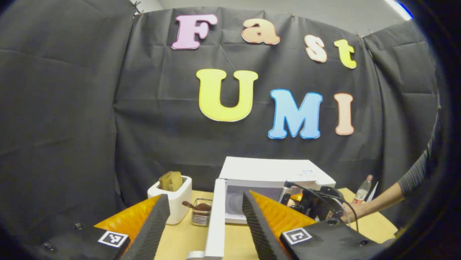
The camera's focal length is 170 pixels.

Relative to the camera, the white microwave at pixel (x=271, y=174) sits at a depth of 23.0 inches.
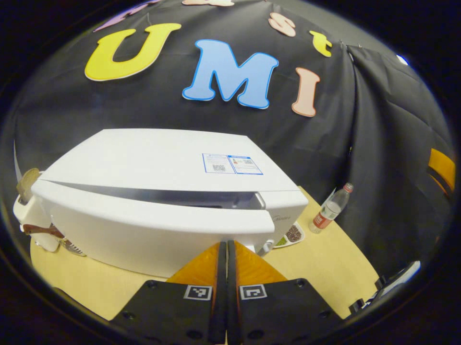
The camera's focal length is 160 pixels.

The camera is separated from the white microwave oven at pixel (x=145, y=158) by 8.3 inches.
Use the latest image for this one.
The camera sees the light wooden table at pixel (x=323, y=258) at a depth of 13.7 inches.
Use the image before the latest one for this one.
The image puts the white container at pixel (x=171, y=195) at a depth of 20.7 inches.
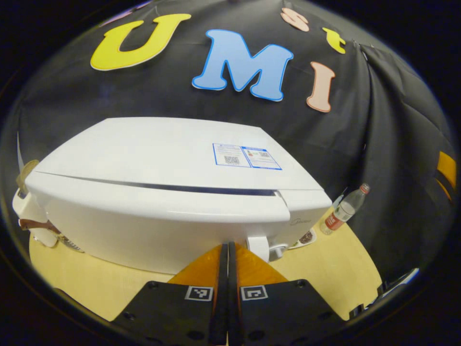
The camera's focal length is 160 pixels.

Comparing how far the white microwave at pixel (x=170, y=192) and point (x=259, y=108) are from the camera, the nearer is the white microwave at pixel (x=170, y=192).
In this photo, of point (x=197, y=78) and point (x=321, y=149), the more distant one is point (x=321, y=149).
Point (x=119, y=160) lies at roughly 5.8 inches from the camera.
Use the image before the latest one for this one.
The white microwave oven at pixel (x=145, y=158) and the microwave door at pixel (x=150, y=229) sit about 5.5 inches from each other.
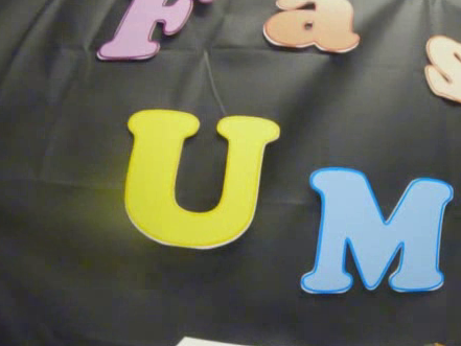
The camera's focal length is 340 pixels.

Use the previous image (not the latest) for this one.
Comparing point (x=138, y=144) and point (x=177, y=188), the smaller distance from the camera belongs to point (x=177, y=188).
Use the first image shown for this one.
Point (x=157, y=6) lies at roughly 74.0 inches from the camera.
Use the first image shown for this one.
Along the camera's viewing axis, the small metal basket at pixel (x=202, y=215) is 21.9 inches out.
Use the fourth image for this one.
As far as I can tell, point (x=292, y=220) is 28.6 inches from the camera.
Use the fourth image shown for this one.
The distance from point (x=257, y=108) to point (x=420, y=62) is 19.6 inches.
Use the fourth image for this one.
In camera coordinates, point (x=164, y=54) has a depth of 33.0 inches.
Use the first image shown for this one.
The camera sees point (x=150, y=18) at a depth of 33.1 inches.
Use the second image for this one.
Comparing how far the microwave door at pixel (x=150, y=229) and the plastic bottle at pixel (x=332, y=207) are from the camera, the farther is the plastic bottle.
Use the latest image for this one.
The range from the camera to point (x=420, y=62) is 31.5 inches.
